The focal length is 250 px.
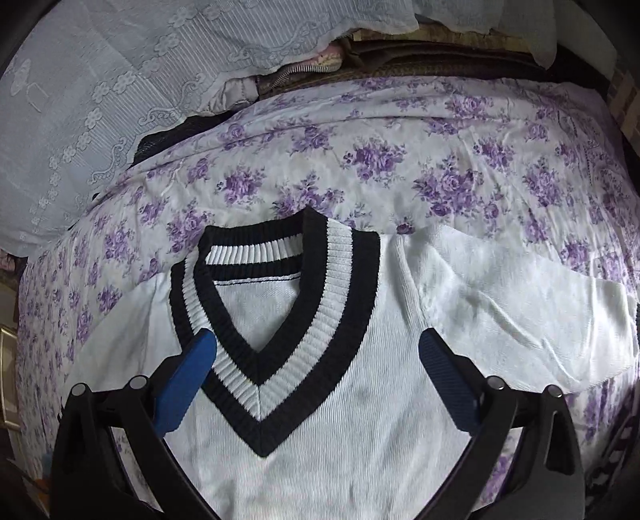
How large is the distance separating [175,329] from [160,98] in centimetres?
41.2

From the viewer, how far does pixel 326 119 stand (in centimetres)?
25.7

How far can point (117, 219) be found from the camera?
1.038 feet

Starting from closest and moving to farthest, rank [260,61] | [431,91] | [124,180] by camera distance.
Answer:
[431,91], [260,61], [124,180]

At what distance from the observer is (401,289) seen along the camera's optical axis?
0.637ft

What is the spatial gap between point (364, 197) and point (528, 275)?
191 millimetres

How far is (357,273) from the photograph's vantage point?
209 mm

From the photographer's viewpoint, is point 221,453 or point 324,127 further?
point 324,127

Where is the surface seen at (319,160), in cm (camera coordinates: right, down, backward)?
(0.3, -11.3, -25.7)

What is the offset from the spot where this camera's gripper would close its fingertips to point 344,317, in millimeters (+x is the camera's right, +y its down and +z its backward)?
(23, 10, -66)

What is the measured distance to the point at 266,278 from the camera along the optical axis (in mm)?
229

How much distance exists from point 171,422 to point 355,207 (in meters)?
0.24

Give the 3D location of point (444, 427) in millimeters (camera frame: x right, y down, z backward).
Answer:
(98, 127, -137)

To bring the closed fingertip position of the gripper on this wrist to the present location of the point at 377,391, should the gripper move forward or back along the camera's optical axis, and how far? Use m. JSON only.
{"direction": "forward", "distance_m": 0.034}

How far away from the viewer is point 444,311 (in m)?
0.18

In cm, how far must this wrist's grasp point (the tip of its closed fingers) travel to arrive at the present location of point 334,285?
8.2

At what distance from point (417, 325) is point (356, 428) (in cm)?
9.4

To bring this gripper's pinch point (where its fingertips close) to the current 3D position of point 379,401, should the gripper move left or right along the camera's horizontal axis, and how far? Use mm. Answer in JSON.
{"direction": "right", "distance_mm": 48}

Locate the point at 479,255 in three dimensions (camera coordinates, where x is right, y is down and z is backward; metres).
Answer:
(0.151, -0.007, -0.192)

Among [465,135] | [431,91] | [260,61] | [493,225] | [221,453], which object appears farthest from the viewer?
[260,61]

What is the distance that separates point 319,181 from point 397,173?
0.282 feet

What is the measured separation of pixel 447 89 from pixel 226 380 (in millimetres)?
452

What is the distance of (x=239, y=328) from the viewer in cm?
21.8

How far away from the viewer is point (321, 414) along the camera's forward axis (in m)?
0.17

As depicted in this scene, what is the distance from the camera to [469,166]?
21.8cm

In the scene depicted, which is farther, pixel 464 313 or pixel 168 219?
pixel 168 219

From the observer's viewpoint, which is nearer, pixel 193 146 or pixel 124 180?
pixel 193 146
